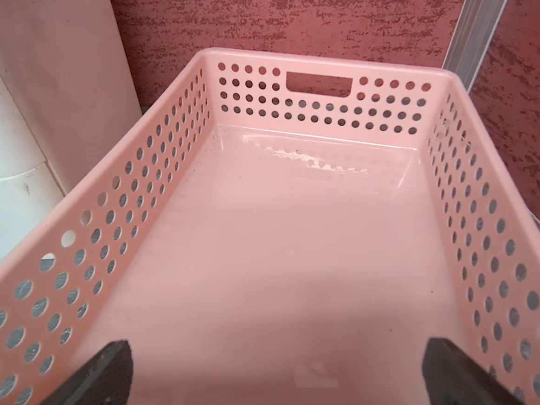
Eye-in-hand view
Approach-axis distance from fingertips to the basket near x=286, y=232, please.
(1) 3.4 centimetres
(2) 15.7 centimetres
(3) 1.6 centimetres
(4) 7.3 centimetres
(2)
How far must I translate sideways so my jaws align with the basket near x=286, y=232 in centimetres?
0.9 centimetres to the right.
